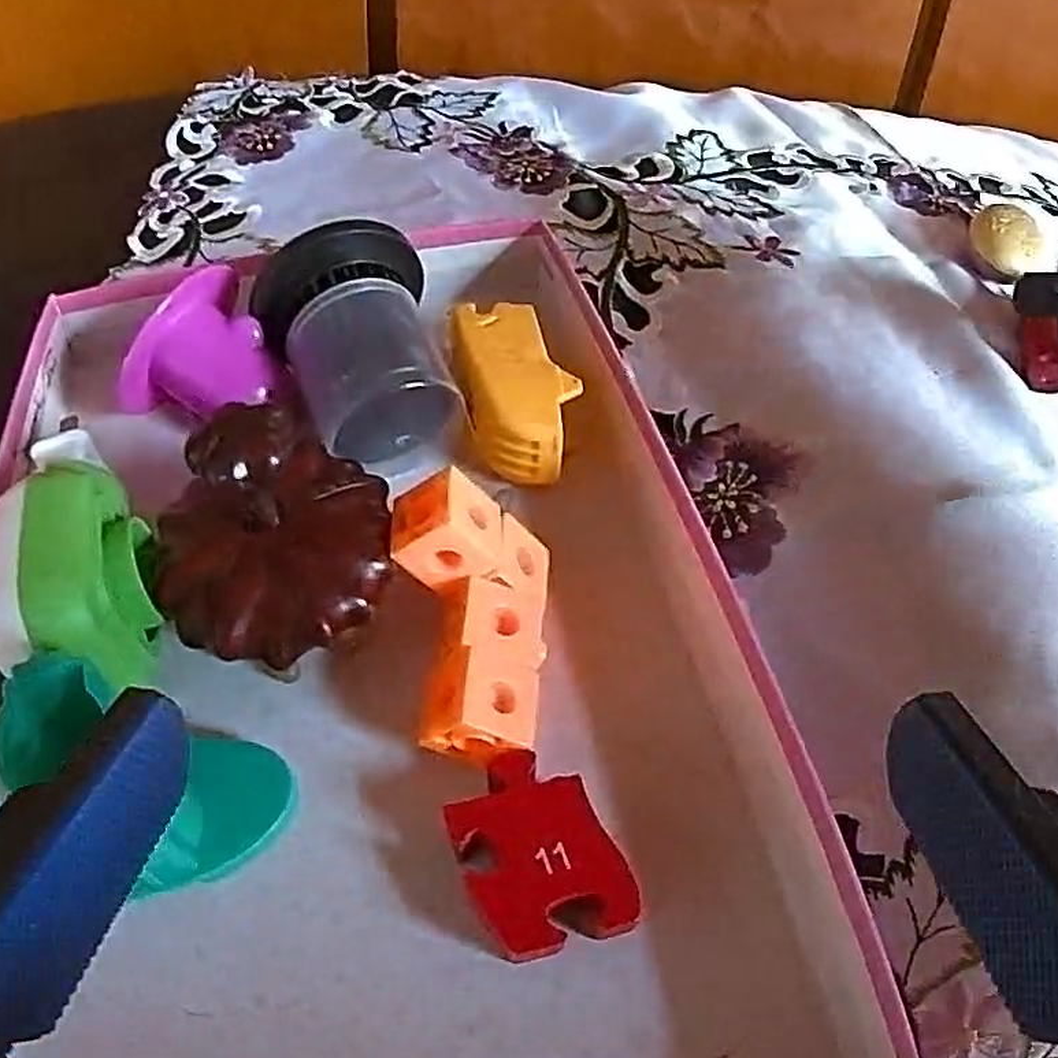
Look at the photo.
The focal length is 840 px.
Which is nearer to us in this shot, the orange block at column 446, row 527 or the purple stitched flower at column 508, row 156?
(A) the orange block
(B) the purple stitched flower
A
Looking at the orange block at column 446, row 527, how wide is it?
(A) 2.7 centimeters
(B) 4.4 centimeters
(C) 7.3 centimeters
A
